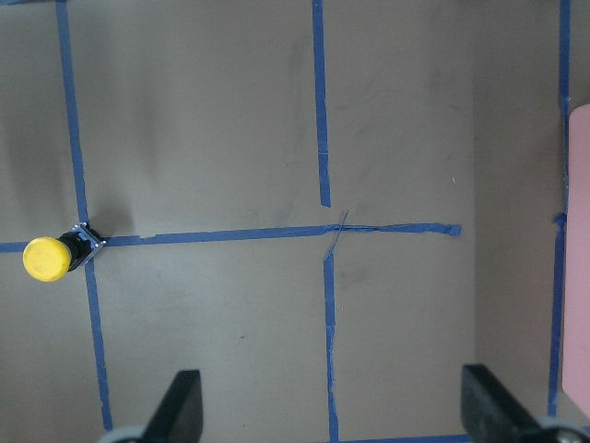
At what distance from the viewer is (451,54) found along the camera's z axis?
404 mm

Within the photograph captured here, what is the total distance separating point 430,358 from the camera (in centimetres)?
44.8

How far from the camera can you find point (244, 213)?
0.43 metres

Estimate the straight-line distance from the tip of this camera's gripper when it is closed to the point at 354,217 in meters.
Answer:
0.28

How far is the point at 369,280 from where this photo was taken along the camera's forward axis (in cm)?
43.6

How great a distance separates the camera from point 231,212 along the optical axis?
1.396ft

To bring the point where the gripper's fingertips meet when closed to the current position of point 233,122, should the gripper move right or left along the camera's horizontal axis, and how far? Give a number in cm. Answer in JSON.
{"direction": "left", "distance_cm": 7.2}

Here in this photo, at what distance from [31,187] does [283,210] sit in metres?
0.25

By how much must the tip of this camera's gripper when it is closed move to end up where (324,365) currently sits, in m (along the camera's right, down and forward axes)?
(0.017, 0.092, 0.289)

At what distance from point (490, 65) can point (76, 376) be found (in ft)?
1.72

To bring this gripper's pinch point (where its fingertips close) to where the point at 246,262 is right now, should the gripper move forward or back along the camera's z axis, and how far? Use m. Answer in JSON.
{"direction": "forward", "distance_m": 0.273}

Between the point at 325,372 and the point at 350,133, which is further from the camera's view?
the point at 325,372

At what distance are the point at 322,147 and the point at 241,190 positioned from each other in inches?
3.55

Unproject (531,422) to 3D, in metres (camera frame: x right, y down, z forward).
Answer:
(0.062, 0.052, 0.112)

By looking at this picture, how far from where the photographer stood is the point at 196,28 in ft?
1.31

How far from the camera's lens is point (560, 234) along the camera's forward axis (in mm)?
429

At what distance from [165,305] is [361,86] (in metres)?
0.29

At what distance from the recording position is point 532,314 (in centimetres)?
44.1

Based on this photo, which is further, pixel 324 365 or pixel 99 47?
pixel 324 365

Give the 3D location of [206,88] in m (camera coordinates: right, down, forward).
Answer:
(-0.086, -0.128, 0.408)

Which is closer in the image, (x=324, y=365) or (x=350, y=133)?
(x=350, y=133)

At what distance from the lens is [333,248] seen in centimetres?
43.1

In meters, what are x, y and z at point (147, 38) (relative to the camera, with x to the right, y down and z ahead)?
(-0.140, -0.173, 0.401)

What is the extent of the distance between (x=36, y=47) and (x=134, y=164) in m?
0.14

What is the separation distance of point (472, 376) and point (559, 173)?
363 mm
